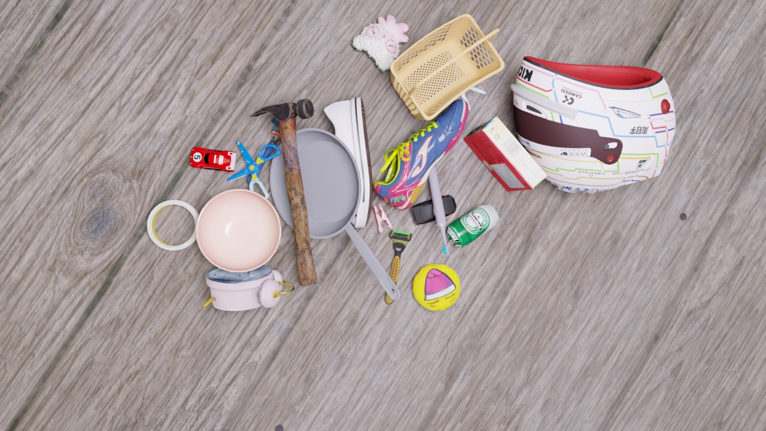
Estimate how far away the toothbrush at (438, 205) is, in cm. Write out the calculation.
Opposite edges: (431, 167), (446, 253)
Physical size across the view ≈ 16.7 cm
Size in pixels = sqrt((446 - 431)^2 + (253 - 167)^2) = 87 px
Focal length ≈ 550 px
Distance = focal length * physical size / size in pixels = 550 * 16.7 / 87 = 105.6 cm
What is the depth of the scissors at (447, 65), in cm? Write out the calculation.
Opposite edges: (480, 44), (426, 114)
Physical size across the view ≈ 17.7 cm
Size in pixels = sqrt((480 - 426)^2 + (114 - 44)^2) = 88 px
Distance = focal length * physical size / size in pixels = 550 * 17.7 / 88 = 110.6 cm
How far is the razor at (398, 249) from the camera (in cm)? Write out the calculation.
Opposite edges: (401, 231), (389, 303)
Physical size across the view ≈ 14.4 cm
Size in pixels = sqrt((401 - 389)^2 + (303 - 231)^2) = 73 px
Distance = focal length * physical size / size in pixels = 550 * 14.4 / 73 = 108.5 cm
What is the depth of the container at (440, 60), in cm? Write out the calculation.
Opposite edges: (400, 98), (498, 28)
Physical size across the view ≈ 21.8 cm
Size in pixels = sqrt((498 - 400)^2 + (98 - 28)^2) = 120 px
Distance = focal length * physical size / size in pixels = 550 * 21.8 / 120 = 99.9 cm
